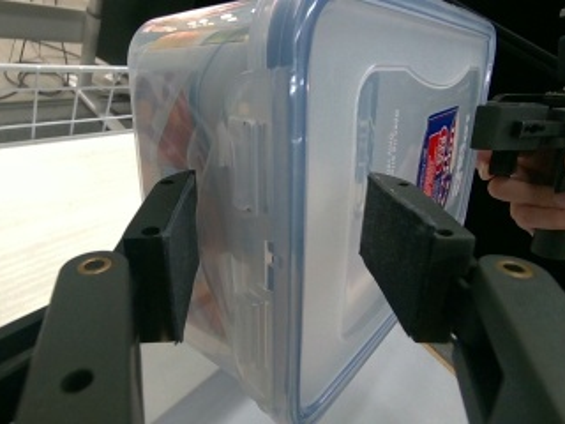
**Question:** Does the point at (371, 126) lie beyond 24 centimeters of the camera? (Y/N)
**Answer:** N.

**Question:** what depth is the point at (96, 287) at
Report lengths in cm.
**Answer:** 6.6

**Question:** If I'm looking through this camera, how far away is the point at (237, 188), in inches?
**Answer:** 4.3

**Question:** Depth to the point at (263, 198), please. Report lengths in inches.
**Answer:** 4.0

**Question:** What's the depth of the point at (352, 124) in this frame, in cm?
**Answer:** 12.2

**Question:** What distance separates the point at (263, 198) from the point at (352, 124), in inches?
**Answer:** 1.6

